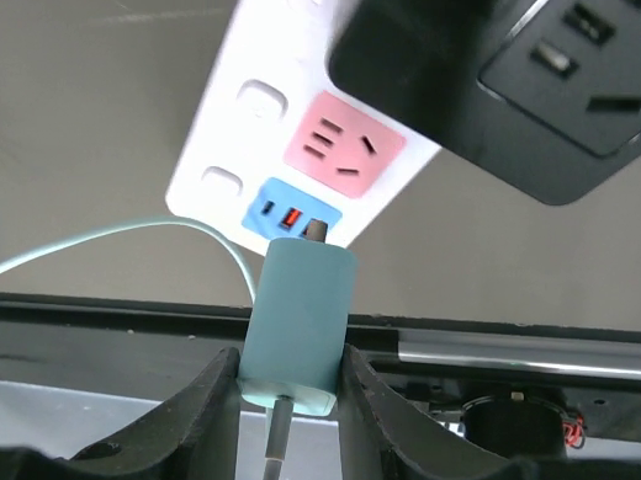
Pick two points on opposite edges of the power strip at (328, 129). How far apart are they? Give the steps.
Physical span: about 7.9 cm
Edge pixels: (208, 84), (424, 165)
Apparent span = sqrt((424 - 208)^2 + (165 - 84)^2) = 231 px
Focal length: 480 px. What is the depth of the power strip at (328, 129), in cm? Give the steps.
Distance = focal length * physical span / apparent span = 480 * 7.9 / 231 = 16.4 cm
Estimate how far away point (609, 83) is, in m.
0.078
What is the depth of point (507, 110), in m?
0.084
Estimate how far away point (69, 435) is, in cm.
62.4
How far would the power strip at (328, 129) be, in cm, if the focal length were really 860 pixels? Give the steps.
Distance = focal length * physical span / apparent span = 860 * 7.9 / 231 = 29.4 cm
